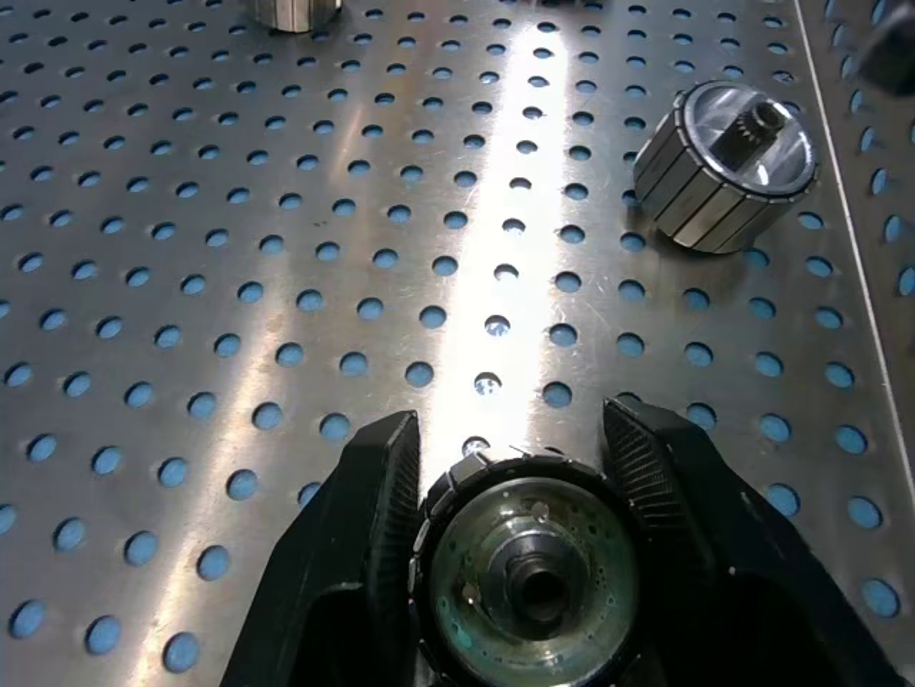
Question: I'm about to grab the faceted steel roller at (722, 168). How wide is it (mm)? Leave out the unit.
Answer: 35

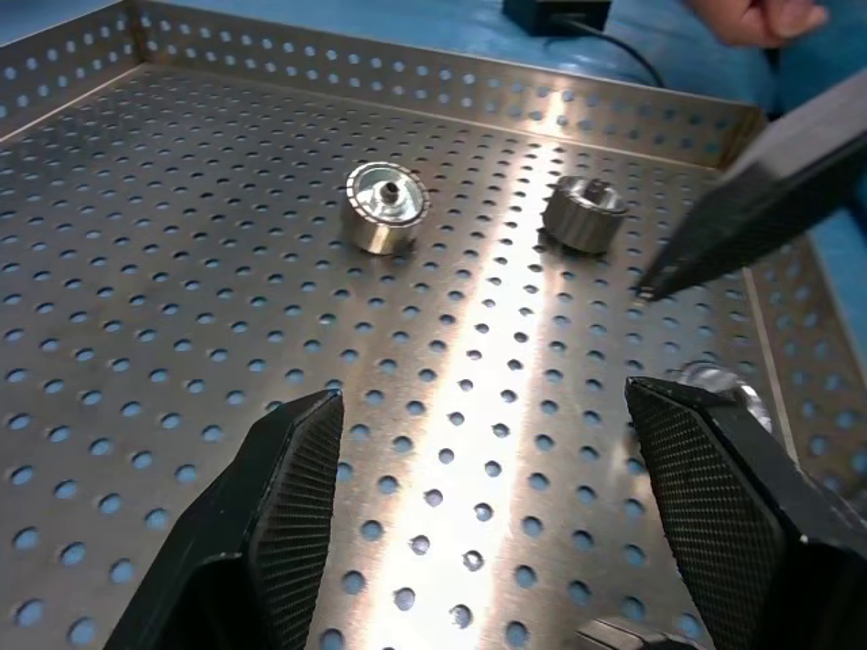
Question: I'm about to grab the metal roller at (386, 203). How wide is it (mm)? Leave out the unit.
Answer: 41

